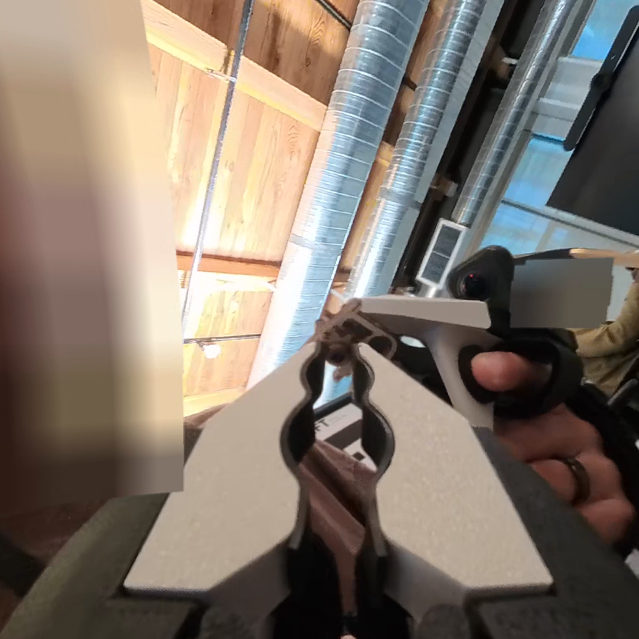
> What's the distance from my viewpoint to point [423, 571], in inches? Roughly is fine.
2 inches
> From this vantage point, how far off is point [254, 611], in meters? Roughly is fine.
0.06 meters
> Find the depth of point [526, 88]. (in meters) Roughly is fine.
4.45 meters
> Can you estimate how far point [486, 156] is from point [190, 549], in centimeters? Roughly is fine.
514 centimeters
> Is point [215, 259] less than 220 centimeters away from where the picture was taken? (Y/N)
N
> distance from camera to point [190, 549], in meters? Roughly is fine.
0.06 meters
